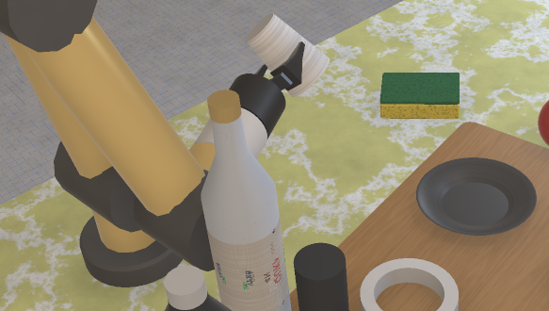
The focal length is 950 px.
the spot at [193, 119]/the cylinder seen at [322, 287] farther from lens = The spot at [193, 119].
the bottle seen at [244, 225] distance from viewpoint = 0.93 m.
estimated depth of the spot at [338, 136] = 1.31 m.
the sponge seen at [420, 95] depth (from camera) = 1.31 m.
depth margin the spot at [298, 16] over the spot at [55, 200] = 1.60 m.
depth of the cup seen at [281, 47] = 1.20 m.
the spot at [472, 197] distance from lens = 1.18 m.
the spot at [374, 283] depth (from camera) = 1.06 m.
